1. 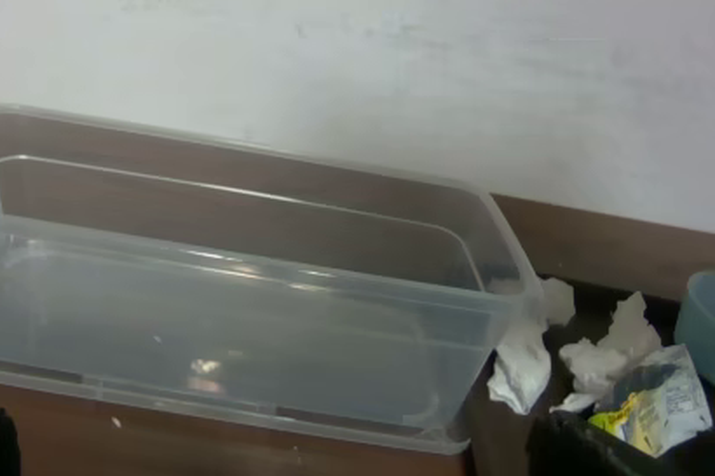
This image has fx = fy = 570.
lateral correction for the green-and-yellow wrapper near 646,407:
right
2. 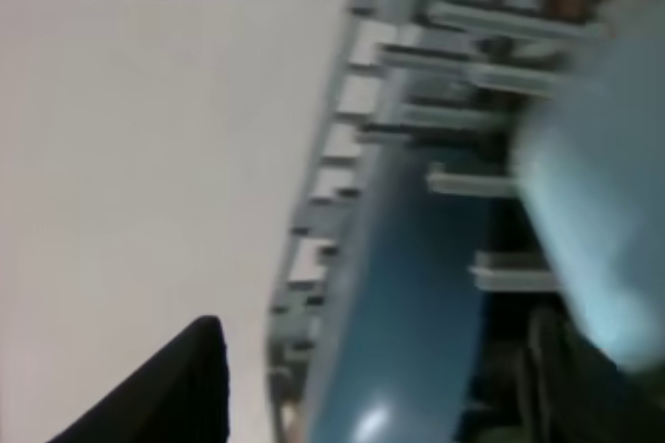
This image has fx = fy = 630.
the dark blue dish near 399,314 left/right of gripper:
right
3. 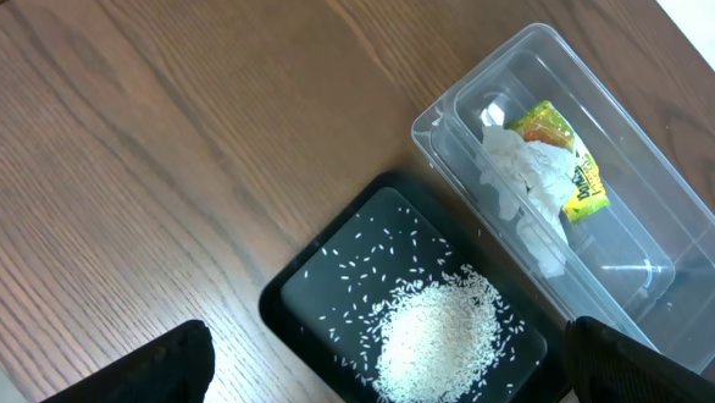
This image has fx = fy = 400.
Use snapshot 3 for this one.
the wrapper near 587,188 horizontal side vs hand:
right
